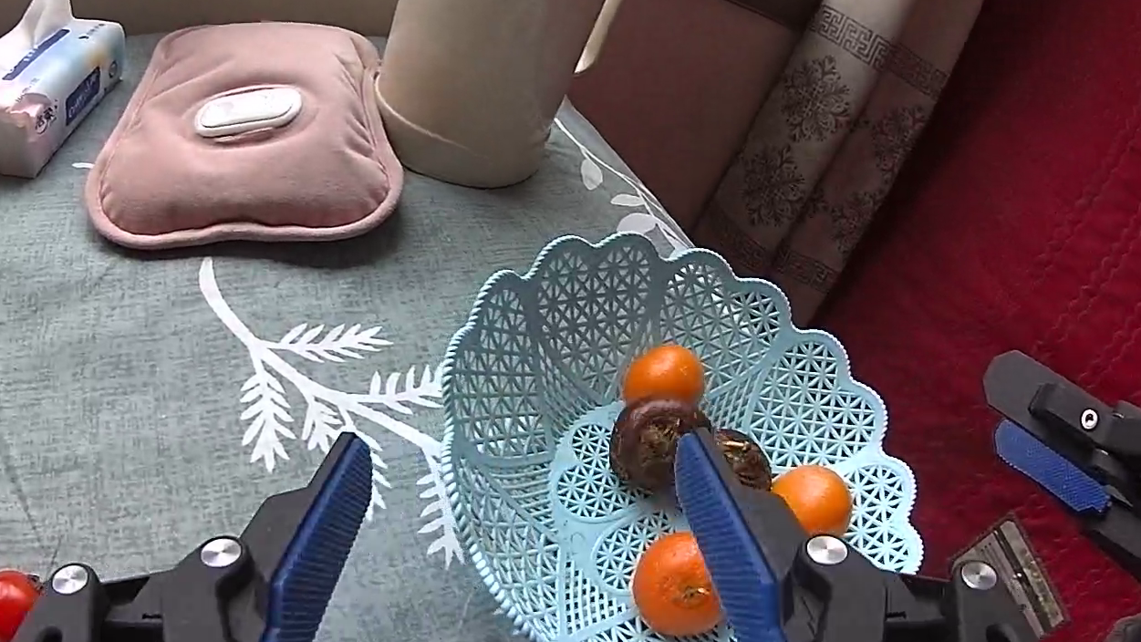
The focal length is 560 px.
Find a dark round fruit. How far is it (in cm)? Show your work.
Pixel: (648, 430)
Edge pixels: (625, 482), (678, 399)
Size in pixels = √((678 − 625)² + (482 − 399)²) = 98 px
Actual size ≈ 3.9 cm
Distance = focal length × actual size ÷ size in pixels = 560 × 3.9 ÷ 98 = 22.3 cm
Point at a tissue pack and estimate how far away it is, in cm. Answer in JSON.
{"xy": [70, 72], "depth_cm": 24.0}
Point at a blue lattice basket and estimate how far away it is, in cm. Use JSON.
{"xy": [556, 537], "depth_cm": 20.2}
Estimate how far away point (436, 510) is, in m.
0.197
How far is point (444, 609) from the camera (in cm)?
17.0
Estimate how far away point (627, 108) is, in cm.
74.5
